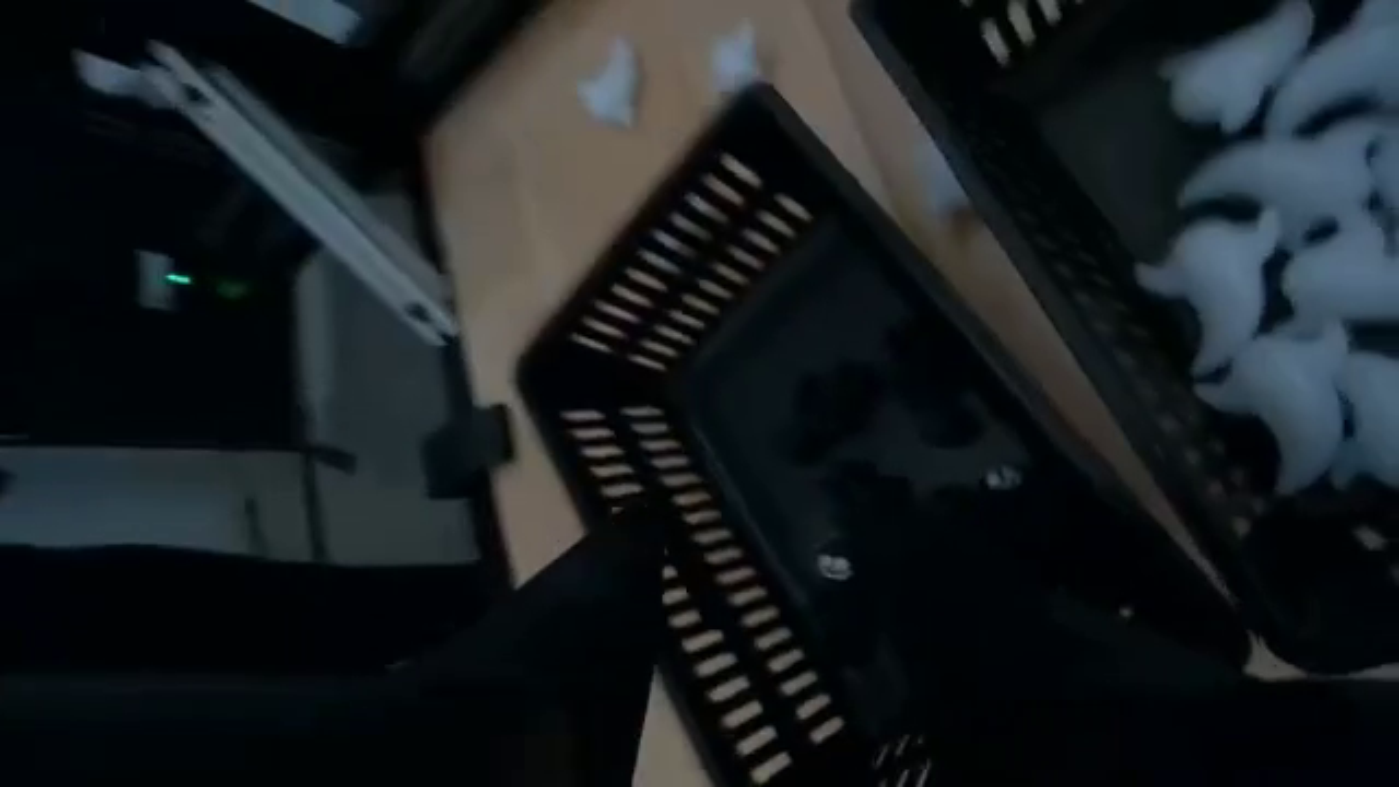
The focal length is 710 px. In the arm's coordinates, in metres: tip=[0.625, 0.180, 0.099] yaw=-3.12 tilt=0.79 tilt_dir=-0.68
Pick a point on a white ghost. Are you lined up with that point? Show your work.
White ghost: at (1279, 383)
Where the gripper would land if lowered vertically: (960, 503)
Offset right in the image ~ 0.065 m
Offset up in the image ~ 0.025 m
Image right, in the arm's axes = (cos(yaw), sin(yaw)) = (cos(-3.12), sin(-3.12)) = (-1.000, -0.022)
Image up, in the arm's axes = (-sin(yaw), cos(yaw)) = (0.022, -1.000)
Move = offset right * image right + offset up * image up = 0.065 * (-1.000, -0.022) + 0.025 * (0.022, -1.000) = (-0.064, -0.026) m
Goal = tip + move = (0.625, 0.180) + (-0.064, -0.026) = (0.561, 0.154) m
Distance to move = sqrt((-0.064)**2 + (-0.026)**2) = 0.069 m
Lined up (within 0.02 m)? 0.069 >= 0.02, so no
